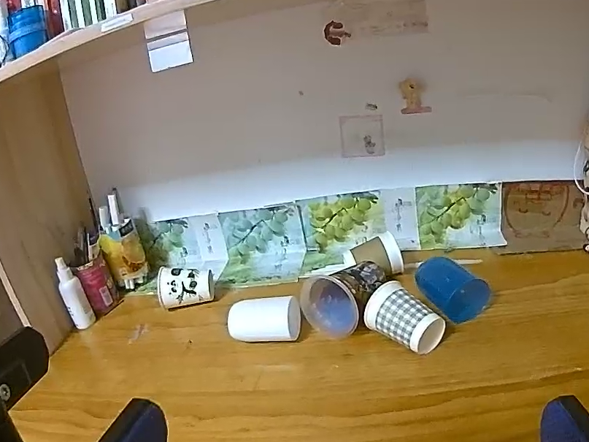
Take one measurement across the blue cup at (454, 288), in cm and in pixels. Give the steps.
True size: about 10.7 cm
Opposite edges: (425, 261), (479, 313)
Size in pixels = sqrt((479 - 425)^2 + (313 - 261)^2) = 75 px
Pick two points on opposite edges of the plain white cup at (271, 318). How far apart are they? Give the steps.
True size: about 10.0 cm
Opposite edges: (227, 320), (300, 318)
Size in pixels = sqrt((300 - 227)^2 + (320 - 318)^2) = 73 px
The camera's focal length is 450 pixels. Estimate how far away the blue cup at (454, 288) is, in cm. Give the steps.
Depth = focal length * true size / size in pixels = 450 * 10.7 / 75 = 64.2 cm
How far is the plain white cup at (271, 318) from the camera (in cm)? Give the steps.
Depth = focal length * true size / size in pixels = 450 * 10.0 / 73 = 61.6 cm
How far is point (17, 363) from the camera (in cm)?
11.5
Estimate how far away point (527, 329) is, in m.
0.567
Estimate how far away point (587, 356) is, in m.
0.504
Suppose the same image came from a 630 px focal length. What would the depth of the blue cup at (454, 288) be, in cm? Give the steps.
Depth = focal length * true size / size in pixels = 630 * 10.7 / 75 = 89.9 cm
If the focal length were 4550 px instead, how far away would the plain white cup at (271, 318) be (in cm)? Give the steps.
Depth = focal length * true size / size in pixels = 4550 * 10.0 / 73 = 623.3 cm
